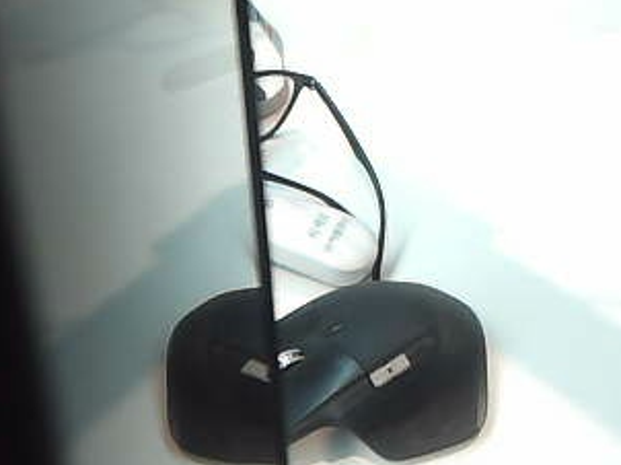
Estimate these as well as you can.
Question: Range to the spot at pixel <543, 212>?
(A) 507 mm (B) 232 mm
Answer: A

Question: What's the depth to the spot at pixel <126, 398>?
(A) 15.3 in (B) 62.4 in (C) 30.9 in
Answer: A

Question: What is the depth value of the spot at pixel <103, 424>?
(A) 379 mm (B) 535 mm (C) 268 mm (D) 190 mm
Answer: A

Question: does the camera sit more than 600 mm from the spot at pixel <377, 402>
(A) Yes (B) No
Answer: B

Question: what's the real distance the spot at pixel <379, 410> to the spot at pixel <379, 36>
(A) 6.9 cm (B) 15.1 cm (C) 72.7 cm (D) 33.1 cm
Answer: D

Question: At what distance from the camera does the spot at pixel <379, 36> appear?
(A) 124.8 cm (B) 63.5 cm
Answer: B

